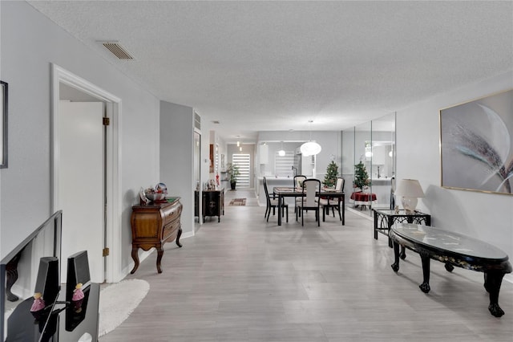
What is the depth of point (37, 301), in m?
1.15
